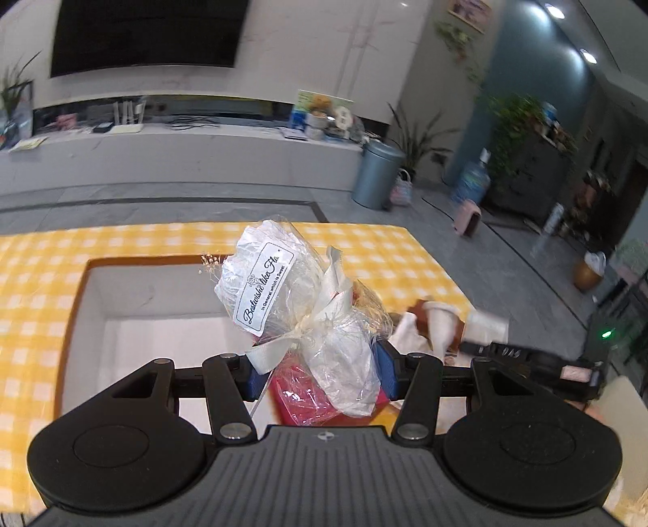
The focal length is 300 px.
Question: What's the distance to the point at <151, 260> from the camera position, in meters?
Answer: Somewhere near 0.320 m.

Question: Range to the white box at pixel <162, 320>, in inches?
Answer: Around 14.6 in.

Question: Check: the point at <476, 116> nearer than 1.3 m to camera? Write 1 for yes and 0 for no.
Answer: 0

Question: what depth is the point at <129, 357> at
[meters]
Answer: About 0.312 m.

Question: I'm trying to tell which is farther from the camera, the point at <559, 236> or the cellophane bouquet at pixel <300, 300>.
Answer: The point at <559, 236> is further away.

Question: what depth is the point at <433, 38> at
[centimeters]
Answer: Maybe 150.7 cm.

